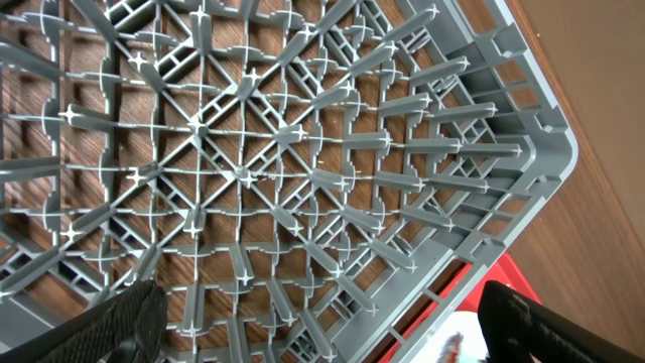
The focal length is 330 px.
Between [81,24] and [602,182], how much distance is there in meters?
0.692

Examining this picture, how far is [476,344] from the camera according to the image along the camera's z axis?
0.422 metres

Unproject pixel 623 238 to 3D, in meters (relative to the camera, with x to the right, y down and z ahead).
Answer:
(0.497, 0.092, 0.535)

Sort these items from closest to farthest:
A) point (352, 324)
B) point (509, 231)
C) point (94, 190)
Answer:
point (94, 190), point (509, 231), point (352, 324)

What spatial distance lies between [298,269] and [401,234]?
5.09 inches

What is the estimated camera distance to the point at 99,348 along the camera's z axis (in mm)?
69

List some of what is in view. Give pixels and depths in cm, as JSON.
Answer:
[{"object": "grey dishwasher rack", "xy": [253, 151], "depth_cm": 32.1}]

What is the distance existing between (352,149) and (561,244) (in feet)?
1.269

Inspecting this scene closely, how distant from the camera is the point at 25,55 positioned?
219 millimetres

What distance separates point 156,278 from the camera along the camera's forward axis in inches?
12.11

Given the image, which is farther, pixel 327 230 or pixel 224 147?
pixel 327 230

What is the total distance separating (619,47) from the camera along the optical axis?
488 millimetres

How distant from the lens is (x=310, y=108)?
0.328 meters

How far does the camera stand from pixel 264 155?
32.2cm

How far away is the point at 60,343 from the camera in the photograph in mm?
60

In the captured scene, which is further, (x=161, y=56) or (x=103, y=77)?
(x=161, y=56)

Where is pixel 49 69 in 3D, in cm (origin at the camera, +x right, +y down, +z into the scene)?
(-20.7, -8.6, 24.6)

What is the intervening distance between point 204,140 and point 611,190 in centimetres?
60.9
